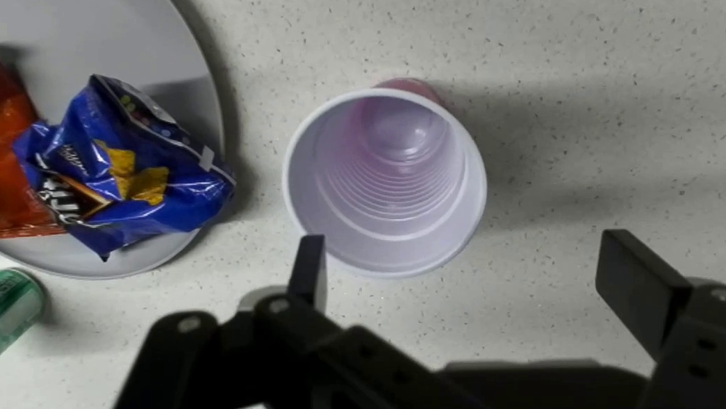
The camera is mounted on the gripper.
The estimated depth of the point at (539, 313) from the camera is 15.1 inches.
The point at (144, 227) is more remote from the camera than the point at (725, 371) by 10.5 inches.
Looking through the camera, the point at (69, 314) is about 17.7 inches away.
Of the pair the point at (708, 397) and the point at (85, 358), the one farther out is the point at (85, 358).
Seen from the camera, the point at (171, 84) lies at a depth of 13.5 inches.
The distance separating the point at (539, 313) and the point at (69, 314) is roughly 15.6 inches.
